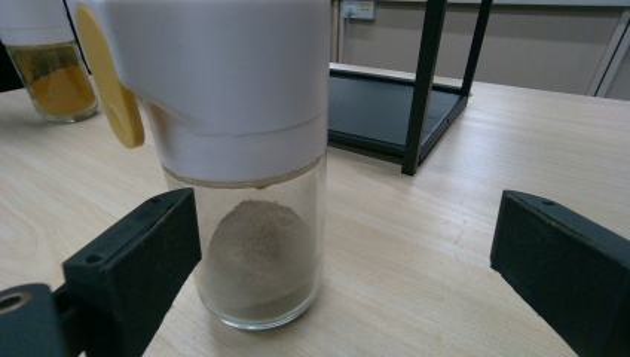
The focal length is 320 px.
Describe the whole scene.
Two dark gripper fingers reach in over a light wood-grain tabletop, with a clear container holding a greyish-brown powder near the left one. The container has a white top with a yellow tab, and a similar one with yellowish-brown contents stands at the far left. A black-framed stand sits on the table behind them.
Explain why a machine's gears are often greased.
Grease reduces friction and wear between the teeth as they turn.
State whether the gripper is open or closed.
It is open.
i need the depth for the point at [477, 97]
Roughly is fine.
Around 16 inches.
i need the depth for the yellow jar at [51, 70]
Roughly is fine.
12 inches from the camera.
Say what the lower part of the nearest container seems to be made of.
It seems to be made of clear glass or plastic.
